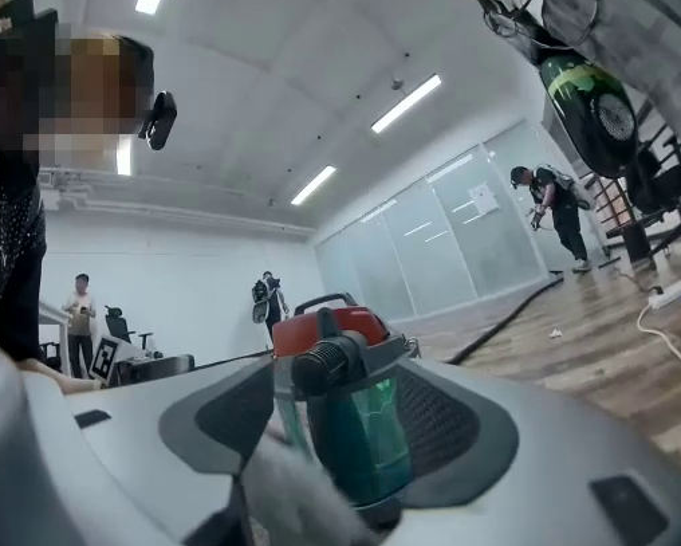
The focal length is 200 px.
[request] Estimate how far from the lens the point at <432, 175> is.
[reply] ~11.1 feet
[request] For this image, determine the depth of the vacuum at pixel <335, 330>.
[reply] ~0.9 feet
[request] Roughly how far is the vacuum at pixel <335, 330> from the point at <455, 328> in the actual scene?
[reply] ~6.7 feet
